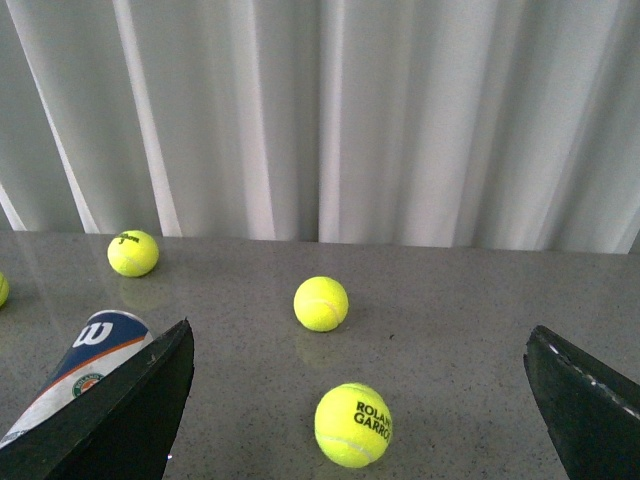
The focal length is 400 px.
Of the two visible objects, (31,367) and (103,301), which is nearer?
(31,367)

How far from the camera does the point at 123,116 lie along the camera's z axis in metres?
0.618

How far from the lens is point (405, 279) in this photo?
2.012 ft

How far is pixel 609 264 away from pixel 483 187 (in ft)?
0.793

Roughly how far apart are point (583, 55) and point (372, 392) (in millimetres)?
522

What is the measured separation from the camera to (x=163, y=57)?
1.795 ft

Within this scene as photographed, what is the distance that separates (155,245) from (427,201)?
44.1cm

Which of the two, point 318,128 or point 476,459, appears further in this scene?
point 318,128

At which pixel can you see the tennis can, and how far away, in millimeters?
[88, 361], 355 millimeters

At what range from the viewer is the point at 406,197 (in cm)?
68.2

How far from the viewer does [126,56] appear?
1.754 ft

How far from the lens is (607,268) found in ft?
2.130

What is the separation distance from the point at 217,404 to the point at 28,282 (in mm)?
391

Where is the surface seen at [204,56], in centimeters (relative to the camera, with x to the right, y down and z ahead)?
(-16.5, -26.8, 56.3)

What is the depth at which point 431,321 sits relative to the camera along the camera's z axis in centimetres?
52.9

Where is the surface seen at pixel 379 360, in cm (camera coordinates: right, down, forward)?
(6.9, 13.6, 46.6)

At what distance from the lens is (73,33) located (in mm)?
549

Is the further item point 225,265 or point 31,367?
point 225,265
